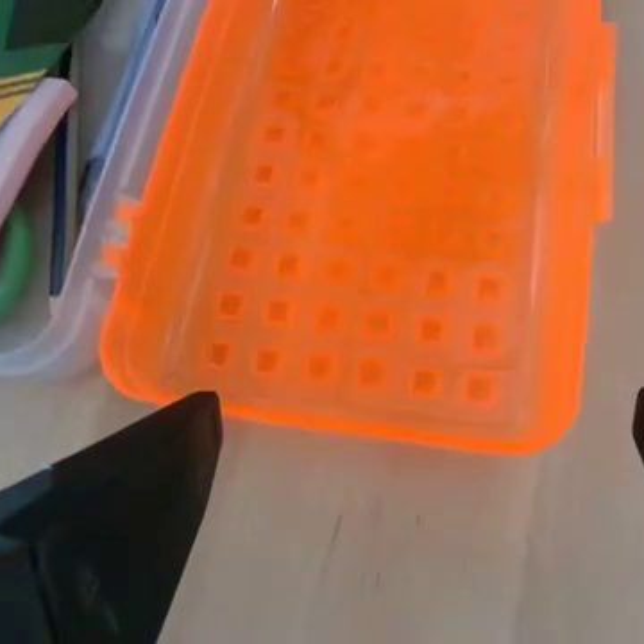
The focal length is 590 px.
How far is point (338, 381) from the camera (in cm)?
18.9
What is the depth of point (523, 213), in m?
0.212
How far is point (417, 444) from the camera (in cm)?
18.8
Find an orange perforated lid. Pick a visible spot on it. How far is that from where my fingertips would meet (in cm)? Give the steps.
Where the fingertips would meet: pixel (442, 420), depth ~ 10.9 cm
Orange perforated lid: pixel (353, 262), depth ~ 20.3 cm
Ahead = object depth - fingertip depth = 20.3 - 10.9 = 9.4 cm
Right of the fingertips ~ -2.2 cm
Down from the fingertips ~ -3.9 cm
Distance = sqrt(ahead**2 + right**2 + down**2) = sqrt(9.4**2 + (-2.2)**2 + (-3.9)**2) = 10.4 cm
